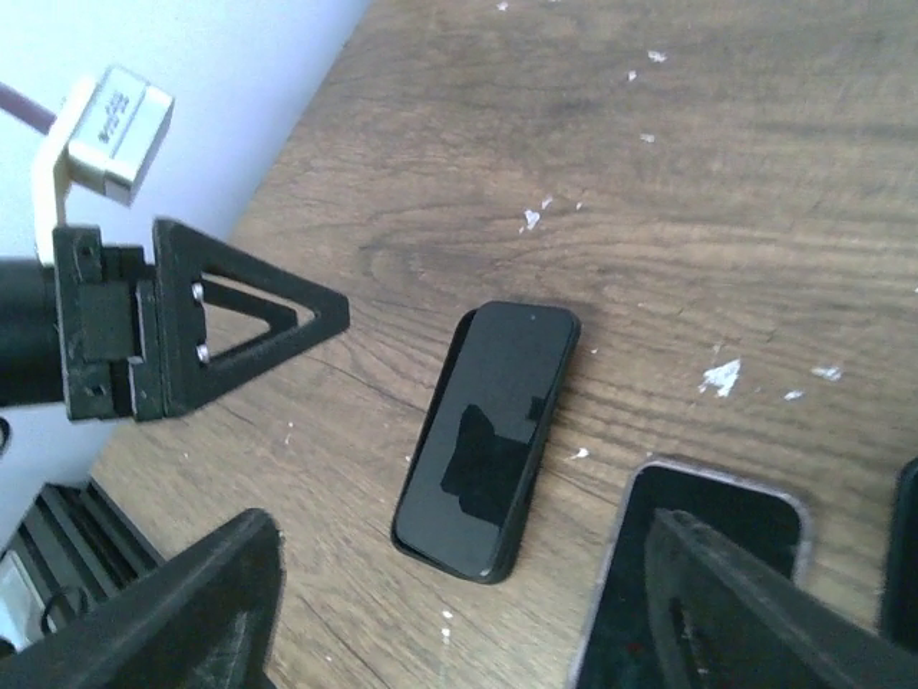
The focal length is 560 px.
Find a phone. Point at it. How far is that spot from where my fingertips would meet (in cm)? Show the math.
Where the fingertips would meet: pixel (465, 546), depth ≈ 9.5 cm
Phone: pixel (466, 491), depth ≈ 29.4 cm
Forward = object depth − fingertip depth = 29.4 − 9.5 = 19.9 cm
Right of the fingertips ≈ 0.4 cm
Down from the fingertips ≈ 4.3 cm
Straight-line distance = √(forward² + right² + down²) = √(19.9² + 0.4² + 4.3²) = 20.4 cm
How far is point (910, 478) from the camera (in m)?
0.208
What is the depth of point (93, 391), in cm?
18.5
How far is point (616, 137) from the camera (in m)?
0.364
